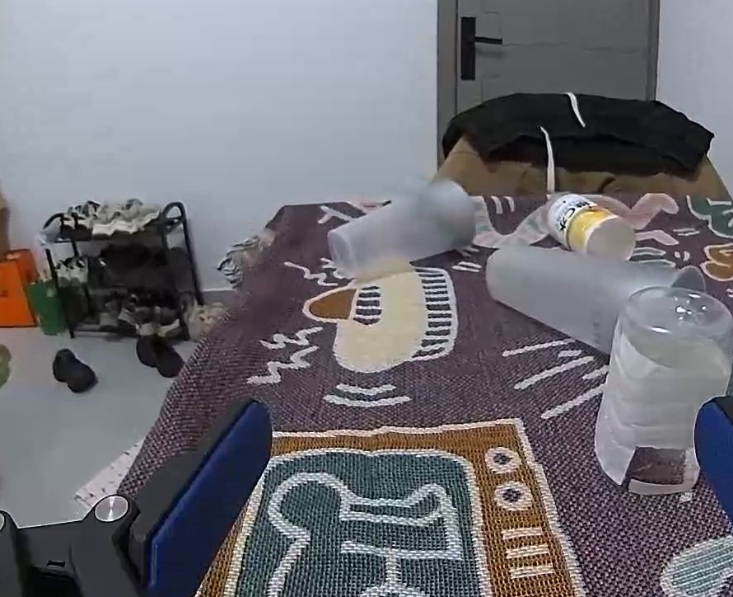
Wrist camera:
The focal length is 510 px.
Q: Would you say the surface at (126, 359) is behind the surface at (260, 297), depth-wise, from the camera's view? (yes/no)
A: yes
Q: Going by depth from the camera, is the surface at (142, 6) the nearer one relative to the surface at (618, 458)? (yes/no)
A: no
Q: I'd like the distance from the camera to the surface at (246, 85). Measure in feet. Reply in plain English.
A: I'd say 5.7 feet.
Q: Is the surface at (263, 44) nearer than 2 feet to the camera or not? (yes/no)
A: no
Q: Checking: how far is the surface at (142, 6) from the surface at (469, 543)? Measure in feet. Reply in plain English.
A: ~6.9 feet
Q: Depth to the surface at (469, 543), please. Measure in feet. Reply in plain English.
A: Looks like 0.8 feet.
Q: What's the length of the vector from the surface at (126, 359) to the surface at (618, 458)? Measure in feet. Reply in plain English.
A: roughly 6.4 feet
